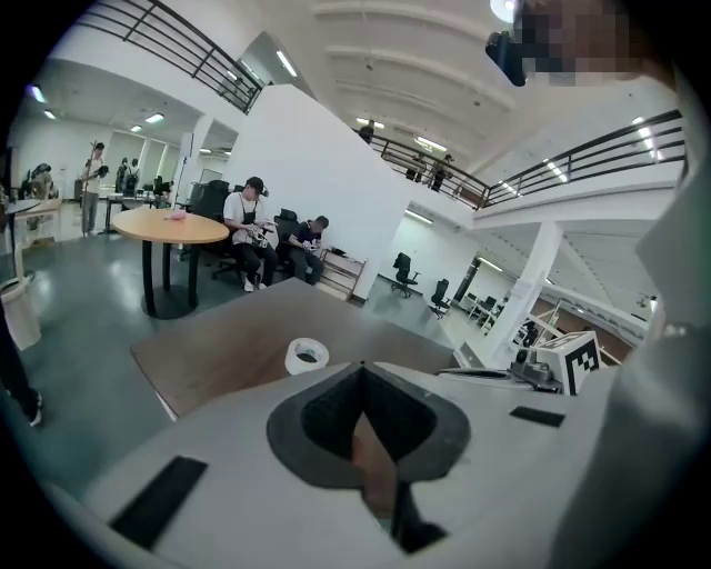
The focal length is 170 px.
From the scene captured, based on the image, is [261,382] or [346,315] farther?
[346,315]

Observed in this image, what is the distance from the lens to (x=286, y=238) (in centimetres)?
251.6

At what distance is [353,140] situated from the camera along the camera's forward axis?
94.45 inches

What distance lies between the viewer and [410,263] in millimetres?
5099

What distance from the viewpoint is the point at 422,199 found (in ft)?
12.13

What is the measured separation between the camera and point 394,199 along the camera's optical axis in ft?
8.50

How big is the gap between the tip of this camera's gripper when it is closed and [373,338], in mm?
636

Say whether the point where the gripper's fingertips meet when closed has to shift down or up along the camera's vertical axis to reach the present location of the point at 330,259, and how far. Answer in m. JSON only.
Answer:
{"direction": "up", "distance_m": 0.406}

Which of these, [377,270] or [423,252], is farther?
[423,252]

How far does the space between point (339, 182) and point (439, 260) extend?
4083mm

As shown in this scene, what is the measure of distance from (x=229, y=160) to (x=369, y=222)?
3398 millimetres

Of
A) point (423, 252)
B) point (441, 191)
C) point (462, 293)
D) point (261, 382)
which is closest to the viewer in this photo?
point (261, 382)

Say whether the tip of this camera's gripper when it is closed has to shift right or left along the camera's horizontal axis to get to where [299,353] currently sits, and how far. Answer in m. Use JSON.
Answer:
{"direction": "left", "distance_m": 0.182}

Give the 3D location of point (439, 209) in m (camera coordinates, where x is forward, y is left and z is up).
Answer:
(3.711, -1.989, 1.752)

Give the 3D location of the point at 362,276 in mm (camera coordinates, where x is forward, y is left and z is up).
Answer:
(2911, -73, 76)

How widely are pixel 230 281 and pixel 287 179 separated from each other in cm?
203.6

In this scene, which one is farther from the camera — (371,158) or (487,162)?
(487,162)

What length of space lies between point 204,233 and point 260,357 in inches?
47.86

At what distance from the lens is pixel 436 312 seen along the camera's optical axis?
507.7 centimetres

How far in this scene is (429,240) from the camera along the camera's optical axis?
5.08 m

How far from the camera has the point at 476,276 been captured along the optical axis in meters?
5.68

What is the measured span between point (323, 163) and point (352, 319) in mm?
2870

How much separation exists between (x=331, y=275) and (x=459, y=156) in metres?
7.18

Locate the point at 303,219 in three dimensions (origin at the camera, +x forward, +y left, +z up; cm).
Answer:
(277.2, 96.3, 107.6)

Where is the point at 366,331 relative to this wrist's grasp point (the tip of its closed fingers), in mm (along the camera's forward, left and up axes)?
(625, -26, -179)

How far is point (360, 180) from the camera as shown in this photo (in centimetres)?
255.5

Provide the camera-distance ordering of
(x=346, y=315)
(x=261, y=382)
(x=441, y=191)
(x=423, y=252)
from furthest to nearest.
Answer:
(x=423, y=252), (x=441, y=191), (x=346, y=315), (x=261, y=382)
